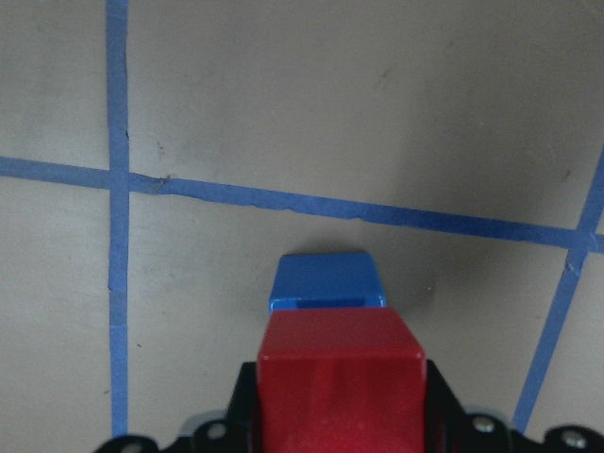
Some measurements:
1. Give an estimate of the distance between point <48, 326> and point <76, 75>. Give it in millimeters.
about 140 mm
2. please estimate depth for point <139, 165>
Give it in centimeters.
about 21.9 cm
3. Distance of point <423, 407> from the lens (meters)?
about 0.134 m
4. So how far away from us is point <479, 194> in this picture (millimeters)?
about 217 mm
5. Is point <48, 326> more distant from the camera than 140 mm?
yes
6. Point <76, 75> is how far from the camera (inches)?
about 8.1 in
